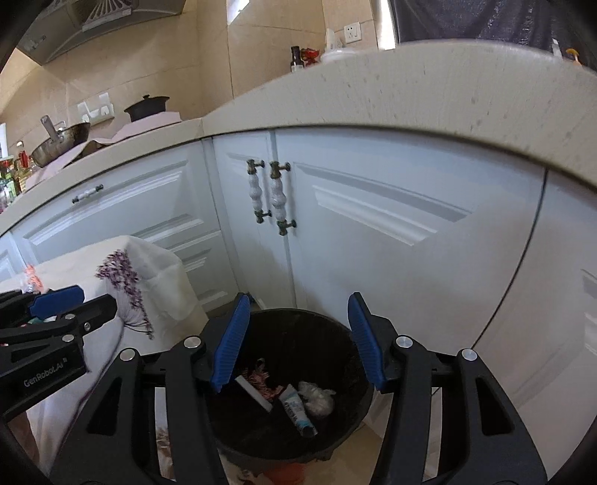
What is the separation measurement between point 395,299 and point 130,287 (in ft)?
1.242

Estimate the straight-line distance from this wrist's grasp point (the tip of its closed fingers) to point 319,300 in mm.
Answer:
283

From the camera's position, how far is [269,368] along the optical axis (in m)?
0.410

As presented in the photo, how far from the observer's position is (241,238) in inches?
26.83

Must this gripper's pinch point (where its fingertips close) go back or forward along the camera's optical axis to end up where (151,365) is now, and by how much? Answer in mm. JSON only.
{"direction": "back", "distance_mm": 65}

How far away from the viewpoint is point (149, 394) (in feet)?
0.188

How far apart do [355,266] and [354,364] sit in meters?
0.163

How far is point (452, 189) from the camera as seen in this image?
0.143 meters

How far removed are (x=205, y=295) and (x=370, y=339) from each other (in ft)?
2.815

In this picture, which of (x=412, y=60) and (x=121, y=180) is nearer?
(x=412, y=60)

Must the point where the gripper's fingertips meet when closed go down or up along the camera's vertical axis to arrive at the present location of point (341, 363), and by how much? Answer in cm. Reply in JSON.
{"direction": "down", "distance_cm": 17.0}

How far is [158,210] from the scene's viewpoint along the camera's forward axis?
611 mm

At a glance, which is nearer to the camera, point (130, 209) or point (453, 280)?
point (453, 280)

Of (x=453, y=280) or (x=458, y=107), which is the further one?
(x=453, y=280)

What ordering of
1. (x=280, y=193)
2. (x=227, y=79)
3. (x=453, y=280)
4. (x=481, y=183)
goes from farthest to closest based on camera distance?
1. (x=227, y=79)
2. (x=280, y=193)
3. (x=453, y=280)
4. (x=481, y=183)

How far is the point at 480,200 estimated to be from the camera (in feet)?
0.413

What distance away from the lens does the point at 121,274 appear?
265mm

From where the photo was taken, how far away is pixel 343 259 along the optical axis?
0.299m

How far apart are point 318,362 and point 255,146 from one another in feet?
1.341

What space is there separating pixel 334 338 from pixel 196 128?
64.4cm

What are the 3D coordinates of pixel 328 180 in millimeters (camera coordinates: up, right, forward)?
(72, 35, 266)

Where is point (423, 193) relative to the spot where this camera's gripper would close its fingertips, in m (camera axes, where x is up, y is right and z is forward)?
(0.075, 0.101, 0.038)

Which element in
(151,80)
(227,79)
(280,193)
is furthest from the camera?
(151,80)

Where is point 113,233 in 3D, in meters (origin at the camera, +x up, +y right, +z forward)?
(0.023, -0.572, 0.540)

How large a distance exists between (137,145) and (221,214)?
0.367 metres

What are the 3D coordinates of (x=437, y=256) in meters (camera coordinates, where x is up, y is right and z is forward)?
(-0.014, 0.121, 0.176)

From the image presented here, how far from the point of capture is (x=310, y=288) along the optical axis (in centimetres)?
41.3
